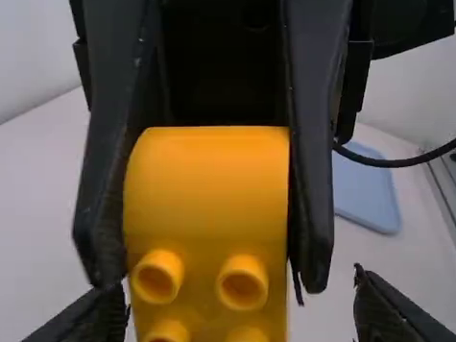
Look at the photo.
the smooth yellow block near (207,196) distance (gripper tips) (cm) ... 4.0
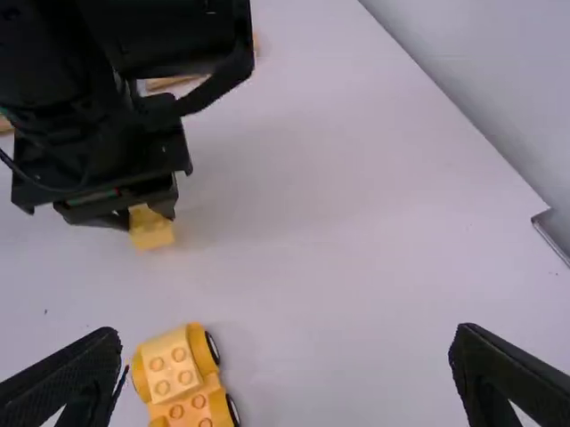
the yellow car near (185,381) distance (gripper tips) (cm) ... 17.1
